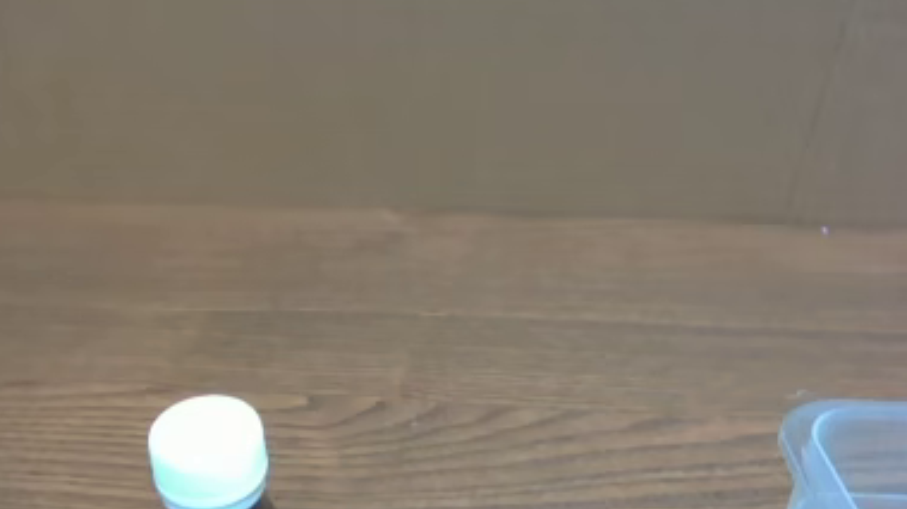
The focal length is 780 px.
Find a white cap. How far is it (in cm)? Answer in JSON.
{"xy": [209, 452], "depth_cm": 19.6}
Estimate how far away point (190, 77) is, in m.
0.566
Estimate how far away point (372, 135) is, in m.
0.578
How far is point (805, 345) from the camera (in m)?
0.439
